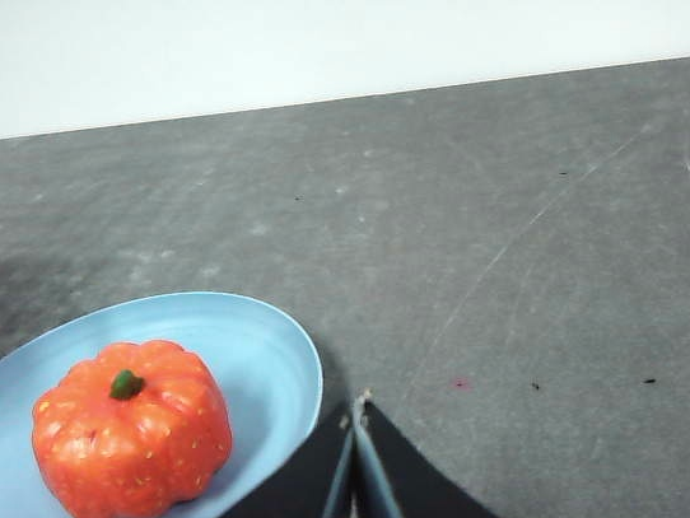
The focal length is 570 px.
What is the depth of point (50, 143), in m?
0.764
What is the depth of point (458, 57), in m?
0.697
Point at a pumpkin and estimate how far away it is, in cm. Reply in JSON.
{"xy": [133, 432], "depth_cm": 22.3}
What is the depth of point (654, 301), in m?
0.322
